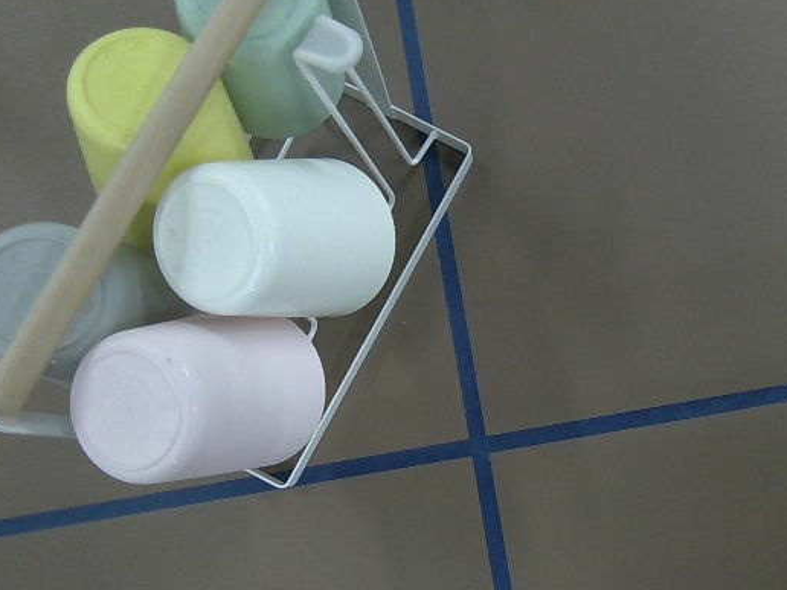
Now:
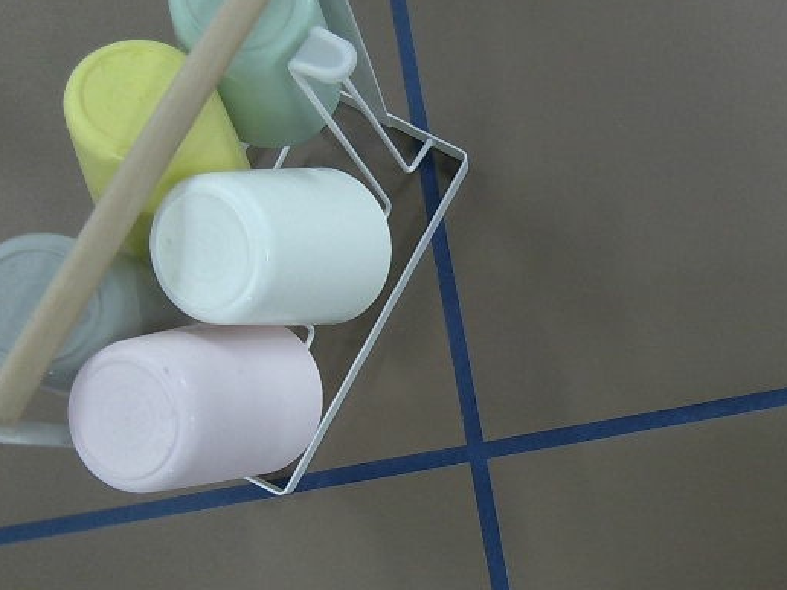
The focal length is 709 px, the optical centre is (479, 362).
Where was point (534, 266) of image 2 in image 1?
[538, 259]
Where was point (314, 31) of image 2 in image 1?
[319, 19]
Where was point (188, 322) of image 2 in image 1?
[191, 312]
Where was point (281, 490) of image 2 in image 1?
[282, 483]
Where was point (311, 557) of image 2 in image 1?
[313, 550]
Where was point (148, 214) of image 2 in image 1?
[151, 203]
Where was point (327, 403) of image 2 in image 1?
[329, 396]
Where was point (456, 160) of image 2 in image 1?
[461, 153]
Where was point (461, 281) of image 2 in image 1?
[464, 274]
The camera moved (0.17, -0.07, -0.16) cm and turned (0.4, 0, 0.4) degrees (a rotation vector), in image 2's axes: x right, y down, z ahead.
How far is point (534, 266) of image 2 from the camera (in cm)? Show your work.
Same point in image 1: (538, 259)
Lens distortion: small
Corrected for the turn = (538, 259) rotated by (-0.4, 0, -0.4) degrees = (537, 264)
Shift in x = 537 − 534 = 3 px, too small to triangulate
Estimated depth ≈ 42.2 cm
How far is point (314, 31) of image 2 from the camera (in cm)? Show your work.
Same point in image 1: (319, 19)
Lens distortion: small
Corrected for the turn = (319, 19) rotated by (-0.4, 0, -0.4) degrees = (317, 26)
Shift in y = 26 − 31 = -5 px, too small to triangulate
Estimated depth ≈ 28.2 cm
